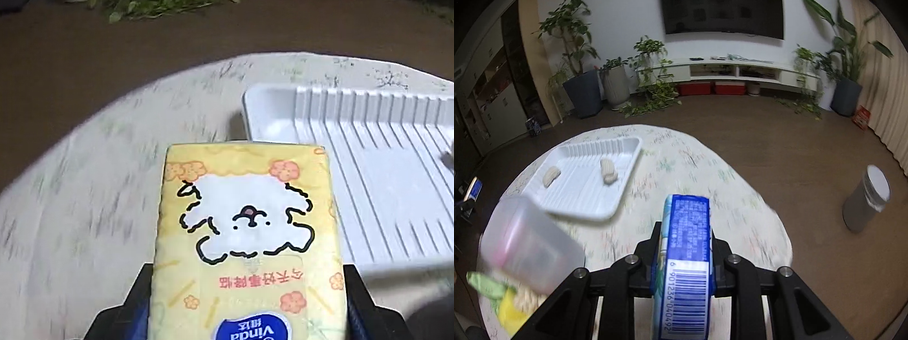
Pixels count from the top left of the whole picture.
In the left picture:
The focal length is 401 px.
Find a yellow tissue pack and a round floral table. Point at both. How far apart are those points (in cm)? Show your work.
Yellow tissue pack: pixel (248, 265), depth ≈ 10.3 cm
Round floral table: pixel (5, 252), depth ≈ 24.2 cm
Offset across the image ≈ 17.4 cm
Depth offset = 24.2 - 10.3 = 13.9 cm
Straight-line distance = √(offset across the image² + depth offset²) = √(17.4² + 13.9²) = 22.3 cm
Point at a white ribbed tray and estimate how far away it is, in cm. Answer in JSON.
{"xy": [387, 181], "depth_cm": 33.2}
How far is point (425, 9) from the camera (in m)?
1.924
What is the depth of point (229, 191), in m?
0.116
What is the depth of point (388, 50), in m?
1.498
